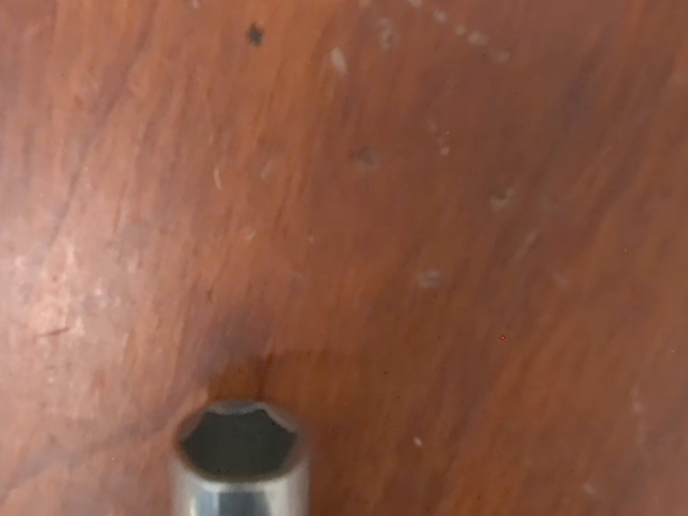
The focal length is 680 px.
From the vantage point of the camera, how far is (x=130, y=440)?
8.8 cm

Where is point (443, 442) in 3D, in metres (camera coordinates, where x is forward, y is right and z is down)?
(0.090, 0.012, 0.022)

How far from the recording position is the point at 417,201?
7.9 cm

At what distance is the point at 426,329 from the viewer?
8.4cm

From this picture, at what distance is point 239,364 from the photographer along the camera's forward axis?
3.34 inches

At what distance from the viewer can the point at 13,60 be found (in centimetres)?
7.2

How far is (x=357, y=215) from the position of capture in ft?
0.261

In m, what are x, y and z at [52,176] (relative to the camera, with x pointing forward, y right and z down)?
(0.077, -0.035, -0.009)

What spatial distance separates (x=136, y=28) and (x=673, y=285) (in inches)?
2.62

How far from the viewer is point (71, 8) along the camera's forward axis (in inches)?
2.78

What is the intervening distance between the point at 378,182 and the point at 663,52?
0.104 ft

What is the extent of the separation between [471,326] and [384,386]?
0.013 m

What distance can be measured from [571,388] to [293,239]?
3.8cm

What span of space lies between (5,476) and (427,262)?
0.063 meters

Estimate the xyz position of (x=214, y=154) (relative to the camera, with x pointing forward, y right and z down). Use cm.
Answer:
(7.7, -1.5, -1.1)

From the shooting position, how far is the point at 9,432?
0.286 ft

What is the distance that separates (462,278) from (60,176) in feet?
0.159

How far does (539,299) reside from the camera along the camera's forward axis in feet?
0.275
